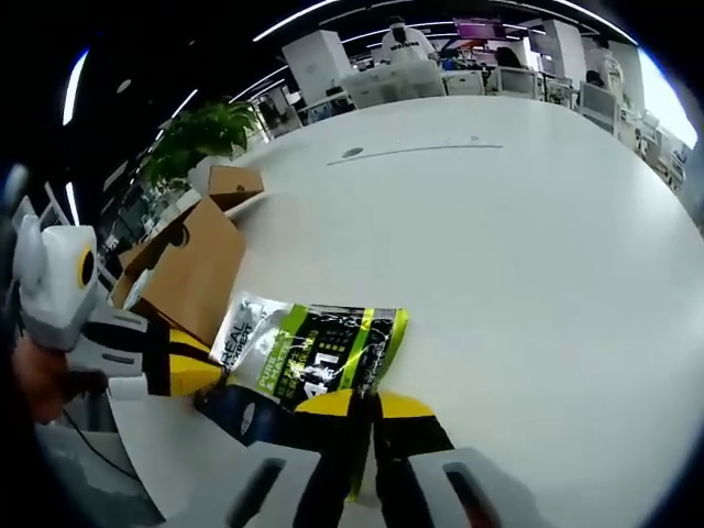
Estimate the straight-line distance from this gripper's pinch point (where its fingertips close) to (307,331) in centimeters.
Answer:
6.2

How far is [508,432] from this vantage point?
8.1cm

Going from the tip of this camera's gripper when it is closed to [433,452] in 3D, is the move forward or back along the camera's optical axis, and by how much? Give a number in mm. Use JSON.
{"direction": "back", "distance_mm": 70}

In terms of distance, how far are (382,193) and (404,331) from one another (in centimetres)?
17.1

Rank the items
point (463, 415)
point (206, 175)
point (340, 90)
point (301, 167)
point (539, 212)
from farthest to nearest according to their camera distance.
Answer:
point (340, 90) → point (206, 175) → point (301, 167) → point (539, 212) → point (463, 415)

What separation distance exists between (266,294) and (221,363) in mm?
77

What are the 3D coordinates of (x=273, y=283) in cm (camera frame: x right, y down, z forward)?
(-8.5, 0.0, 20.9)

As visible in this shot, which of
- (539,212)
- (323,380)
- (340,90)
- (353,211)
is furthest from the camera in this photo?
(340,90)

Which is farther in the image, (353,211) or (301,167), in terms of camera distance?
(301,167)

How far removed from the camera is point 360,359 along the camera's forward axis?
0.13 m

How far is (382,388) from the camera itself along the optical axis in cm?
12.0

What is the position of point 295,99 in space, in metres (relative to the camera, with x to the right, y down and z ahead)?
(-1.595, -4.349, 4.043)

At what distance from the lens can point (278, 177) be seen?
1.396ft

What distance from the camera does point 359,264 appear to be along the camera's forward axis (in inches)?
7.37

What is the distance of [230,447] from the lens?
11.7 cm

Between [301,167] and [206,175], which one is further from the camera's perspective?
[206,175]

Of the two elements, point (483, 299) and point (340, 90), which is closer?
point (483, 299)

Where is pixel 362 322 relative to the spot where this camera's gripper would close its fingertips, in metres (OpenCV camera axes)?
(-0.011, -0.030, 0.020)

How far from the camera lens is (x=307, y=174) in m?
0.37

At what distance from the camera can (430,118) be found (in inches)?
16.54

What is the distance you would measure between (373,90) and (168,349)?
3.11 metres

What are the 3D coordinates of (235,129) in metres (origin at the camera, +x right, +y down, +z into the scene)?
(-0.345, -0.419, 0.458)

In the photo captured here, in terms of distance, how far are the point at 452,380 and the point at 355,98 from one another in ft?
10.46

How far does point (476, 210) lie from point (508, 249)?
0.176ft

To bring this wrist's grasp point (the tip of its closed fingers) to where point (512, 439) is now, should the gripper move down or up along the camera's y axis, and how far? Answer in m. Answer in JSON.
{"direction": "down", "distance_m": 0.023}

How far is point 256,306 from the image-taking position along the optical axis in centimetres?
19.1

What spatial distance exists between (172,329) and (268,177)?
425 millimetres
